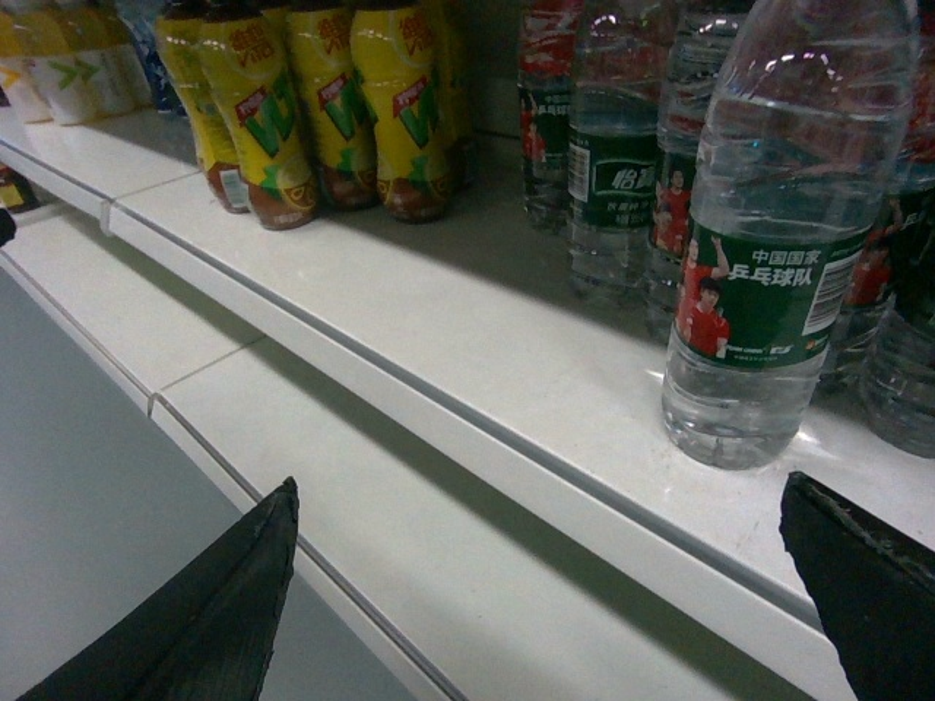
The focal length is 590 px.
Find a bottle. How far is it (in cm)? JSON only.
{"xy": [775, 249], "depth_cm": 20.4}
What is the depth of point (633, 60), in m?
0.294
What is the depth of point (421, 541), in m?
0.547
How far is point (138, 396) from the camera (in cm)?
66.9
